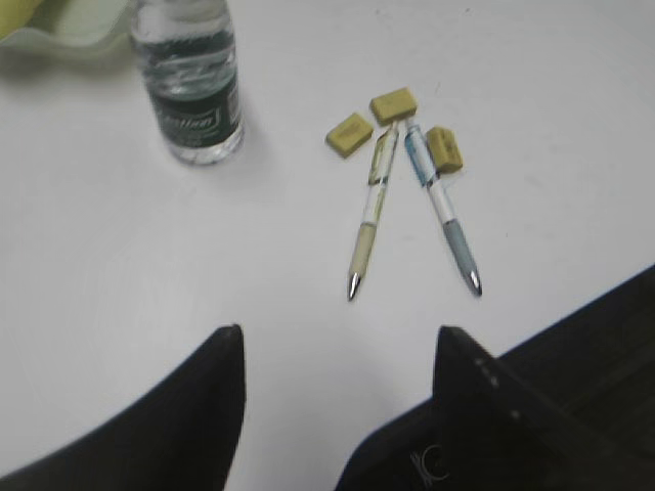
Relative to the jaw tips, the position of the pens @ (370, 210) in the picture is higher.
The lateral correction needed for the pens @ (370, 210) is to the right.
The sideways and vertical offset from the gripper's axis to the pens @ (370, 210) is 2.7 cm to the right and 4.2 cm down.
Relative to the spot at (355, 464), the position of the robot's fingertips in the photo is higher.
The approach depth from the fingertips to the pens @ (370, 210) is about 24.3 cm.
